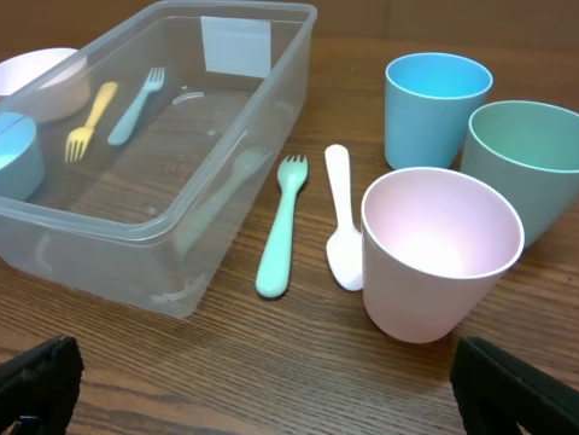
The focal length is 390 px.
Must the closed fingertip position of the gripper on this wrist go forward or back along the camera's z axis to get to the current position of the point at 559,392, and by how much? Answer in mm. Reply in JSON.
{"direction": "back", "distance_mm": 25}

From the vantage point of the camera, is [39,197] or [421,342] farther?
[39,197]

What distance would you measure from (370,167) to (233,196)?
0.149 metres

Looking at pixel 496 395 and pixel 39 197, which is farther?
pixel 39 197

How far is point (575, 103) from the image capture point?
1.408 feet

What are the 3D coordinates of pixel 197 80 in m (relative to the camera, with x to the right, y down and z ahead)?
(-0.112, -0.166, 0.467)

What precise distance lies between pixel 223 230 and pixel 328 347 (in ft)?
0.338

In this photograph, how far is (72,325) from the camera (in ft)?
0.827

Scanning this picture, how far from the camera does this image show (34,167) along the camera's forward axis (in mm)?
300

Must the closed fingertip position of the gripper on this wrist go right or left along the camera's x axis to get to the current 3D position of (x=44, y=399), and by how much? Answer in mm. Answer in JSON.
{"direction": "left", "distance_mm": 44}

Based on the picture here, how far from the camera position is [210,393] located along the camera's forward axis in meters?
0.221

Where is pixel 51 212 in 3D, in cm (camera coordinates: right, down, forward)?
(-11.8, -0.3, 18.5)

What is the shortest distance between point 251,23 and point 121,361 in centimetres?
34.3

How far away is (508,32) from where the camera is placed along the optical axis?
520 mm

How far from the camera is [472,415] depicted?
9.0 cm

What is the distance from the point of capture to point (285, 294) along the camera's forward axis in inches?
10.54

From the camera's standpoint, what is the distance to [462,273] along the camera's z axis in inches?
9.26

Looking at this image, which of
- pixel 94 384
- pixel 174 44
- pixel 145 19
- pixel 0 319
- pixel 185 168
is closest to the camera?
pixel 94 384

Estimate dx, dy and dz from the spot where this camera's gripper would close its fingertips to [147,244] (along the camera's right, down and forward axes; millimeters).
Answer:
(-60, -22, 87)

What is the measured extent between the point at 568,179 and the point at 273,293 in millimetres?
183

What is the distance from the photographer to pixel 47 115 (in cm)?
30.4

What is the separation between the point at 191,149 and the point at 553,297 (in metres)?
0.321

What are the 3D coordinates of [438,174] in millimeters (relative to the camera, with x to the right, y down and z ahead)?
(81, -24, 221)

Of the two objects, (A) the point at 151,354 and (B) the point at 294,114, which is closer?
(A) the point at 151,354

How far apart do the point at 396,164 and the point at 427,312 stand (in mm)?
174

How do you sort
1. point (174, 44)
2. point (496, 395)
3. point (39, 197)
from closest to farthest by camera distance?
1. point (496, 395)
2. point (39, 197)
3. point (174, 44)

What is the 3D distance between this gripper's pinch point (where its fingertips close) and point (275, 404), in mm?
141
